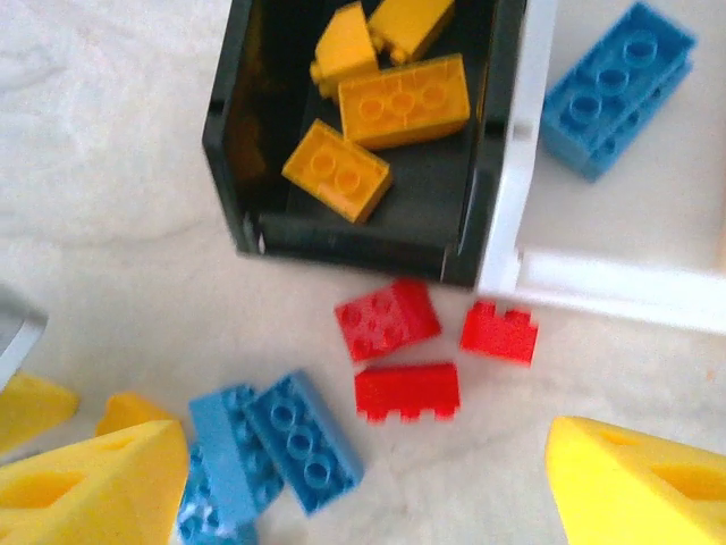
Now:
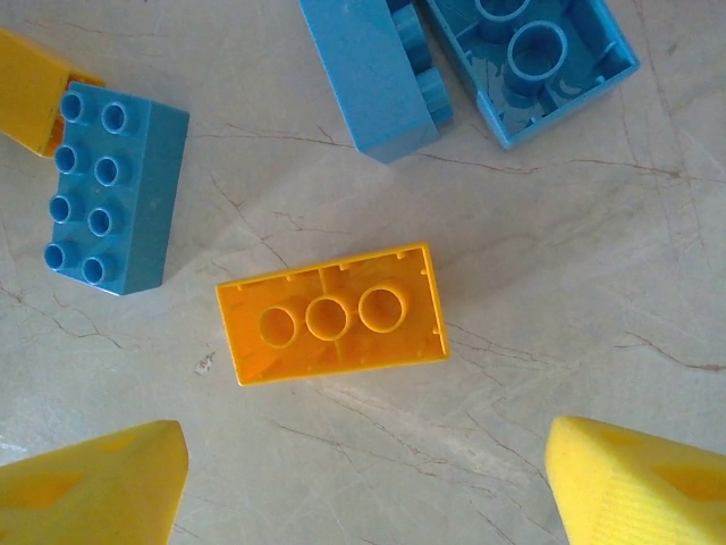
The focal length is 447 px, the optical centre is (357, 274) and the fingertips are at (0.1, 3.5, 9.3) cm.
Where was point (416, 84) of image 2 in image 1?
[252, 501]
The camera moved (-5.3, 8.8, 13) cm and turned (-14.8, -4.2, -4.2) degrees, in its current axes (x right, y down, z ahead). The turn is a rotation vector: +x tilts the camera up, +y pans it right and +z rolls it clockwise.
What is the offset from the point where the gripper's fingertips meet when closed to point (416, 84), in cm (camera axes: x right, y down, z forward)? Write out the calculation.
Same point in image 1: (252, 501)
Lens distortion: small
Corrected for the turn = (252, 501) rotated by (14.8, 4.2, 4.2) degrees = (283, 362)
Disparity in y = 362 - 84 = 278 px
Pixels from centre = 362 - 274 = 88 px
Depth = (focal length * move down - pixels from centre * move ahead) / disparity = (447 * 8.8 - 88 * 13) / 278 = (3933.6 - 1144) / 278 = 2789.6 / 278 = 10.0 cm
Right of the camera = (x - centre x) * depth / focal length = (416 - 357) * 10.0 / 447 = 1.3 cm
Down from the camera = (y - centre y) * depth / focal length = (84 - 274) * 10.0 / 447 = -4.3 cm
From the fingertips = (right, down, depth) - fingertips = (1.3, -4.3, 10.0) - (0.1, 3.5, 9.3) = (1.2, -7.8, 0.7) cm
Between the fingers? no
